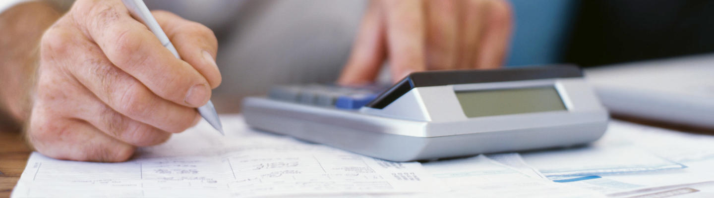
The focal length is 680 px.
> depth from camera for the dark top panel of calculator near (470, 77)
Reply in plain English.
34.1 centimetres from the camera.
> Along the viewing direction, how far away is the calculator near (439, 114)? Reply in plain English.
Looks like 31.2 centimetres.
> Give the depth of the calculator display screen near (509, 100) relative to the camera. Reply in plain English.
The depth is 34.3 centimetres.
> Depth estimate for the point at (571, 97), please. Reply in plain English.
Roughly 36.2 centimetres.
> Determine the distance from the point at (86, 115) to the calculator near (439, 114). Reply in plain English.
It's about 16.4 centimetres.
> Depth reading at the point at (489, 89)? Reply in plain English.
Depth: 34.5 centimetres.
